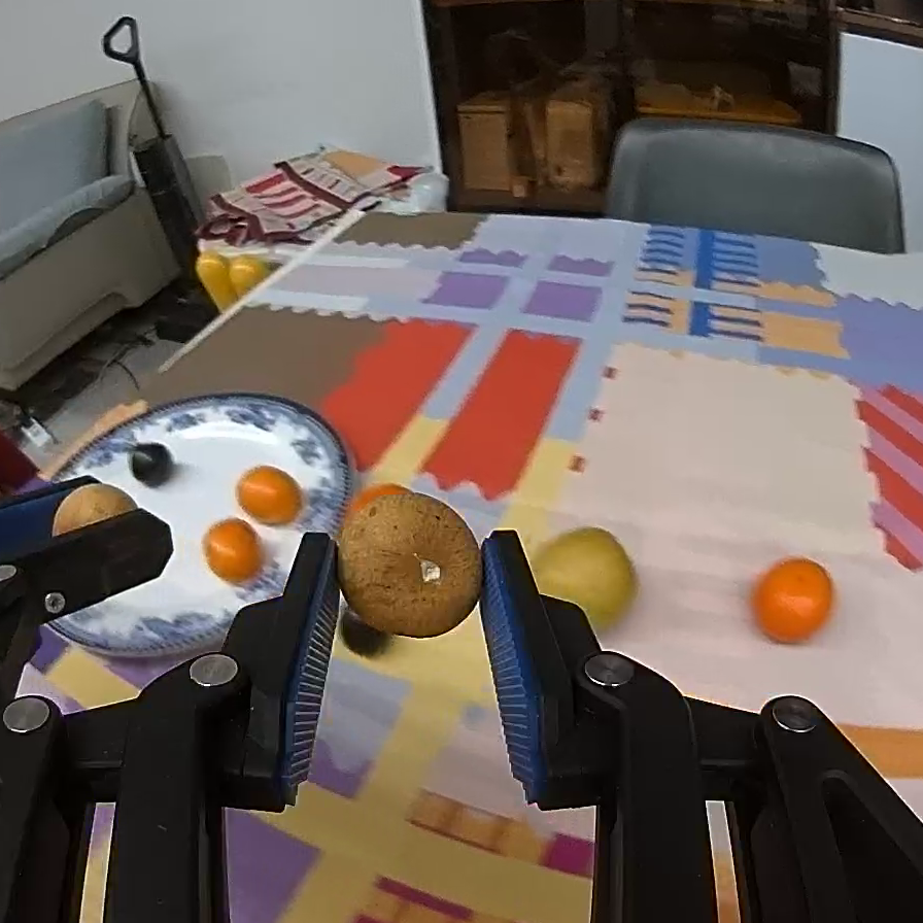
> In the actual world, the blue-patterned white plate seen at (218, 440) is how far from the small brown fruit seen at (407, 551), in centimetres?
33.8 centimetres
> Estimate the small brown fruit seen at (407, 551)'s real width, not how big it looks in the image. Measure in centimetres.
2.5 centimetres
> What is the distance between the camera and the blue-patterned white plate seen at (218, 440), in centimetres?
41.8 centimetres
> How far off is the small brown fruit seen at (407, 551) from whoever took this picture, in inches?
4.2 inches
